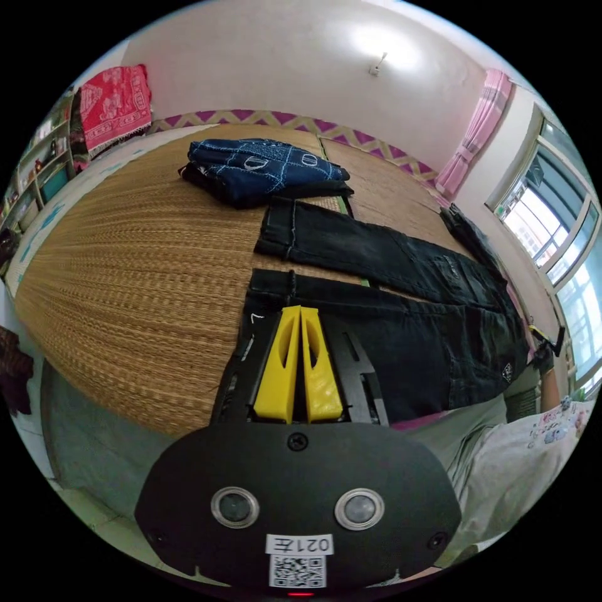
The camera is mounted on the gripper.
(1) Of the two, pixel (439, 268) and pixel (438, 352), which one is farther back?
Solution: pixel (439, 268)
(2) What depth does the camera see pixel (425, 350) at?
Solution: 9.1 inches
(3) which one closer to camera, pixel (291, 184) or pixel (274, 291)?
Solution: pixel (274, 291)
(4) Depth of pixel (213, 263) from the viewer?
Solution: 8.2 inches
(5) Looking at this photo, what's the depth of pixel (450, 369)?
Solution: 8.9 inches
